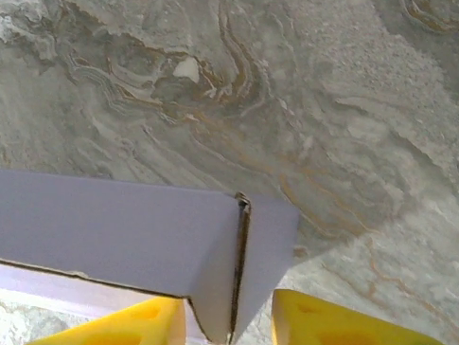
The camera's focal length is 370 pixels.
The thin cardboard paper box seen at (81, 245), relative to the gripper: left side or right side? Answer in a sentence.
The thin cardboard paper box seen at (81, 245) is positioned to the gripper's left.
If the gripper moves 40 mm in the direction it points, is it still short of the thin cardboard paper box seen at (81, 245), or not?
No
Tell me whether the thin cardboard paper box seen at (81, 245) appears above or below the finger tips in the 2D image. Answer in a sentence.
The thin cardboard paper box seen at (81, 245) appears above the finger tips in the 2D image.
